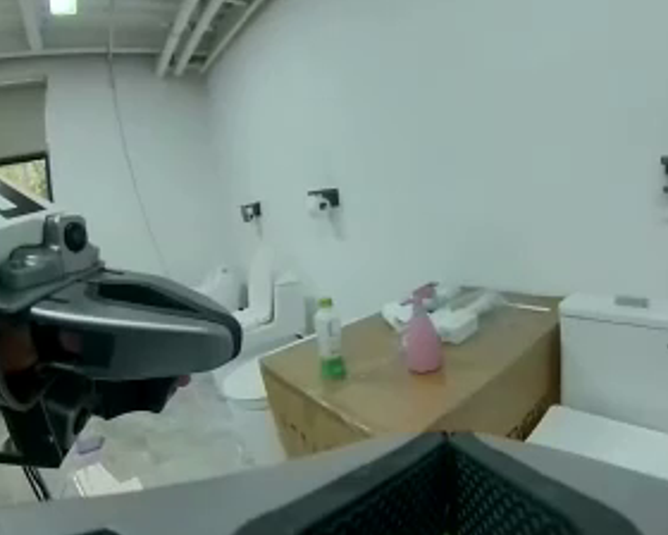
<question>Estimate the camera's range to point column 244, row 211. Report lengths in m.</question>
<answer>3.09 m</answer>
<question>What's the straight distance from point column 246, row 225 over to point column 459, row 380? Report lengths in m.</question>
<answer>2.88 m</answer>
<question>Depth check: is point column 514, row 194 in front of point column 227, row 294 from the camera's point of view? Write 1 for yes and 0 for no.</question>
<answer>1</answer>
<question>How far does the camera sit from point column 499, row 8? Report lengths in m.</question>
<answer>0.98 m</answer>
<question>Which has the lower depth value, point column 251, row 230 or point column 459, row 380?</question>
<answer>point column 459, row 380</answer>
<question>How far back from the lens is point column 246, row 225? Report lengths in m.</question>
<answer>3.35 m</answer>
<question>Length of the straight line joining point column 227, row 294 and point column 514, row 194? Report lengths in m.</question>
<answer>2.72 m</answer>
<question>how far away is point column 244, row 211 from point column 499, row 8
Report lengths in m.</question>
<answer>2.50 m</answer>
